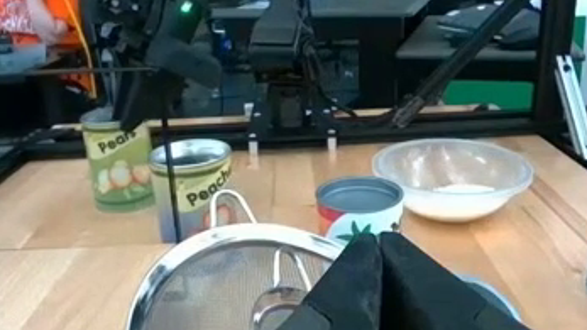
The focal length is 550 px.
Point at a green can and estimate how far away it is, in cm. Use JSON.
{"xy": [117, 149], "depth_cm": 57.3}
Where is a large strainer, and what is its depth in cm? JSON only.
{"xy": [225, 286], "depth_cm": 30.0}
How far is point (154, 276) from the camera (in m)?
0.267
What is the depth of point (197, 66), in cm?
49.6
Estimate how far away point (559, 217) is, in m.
0.543
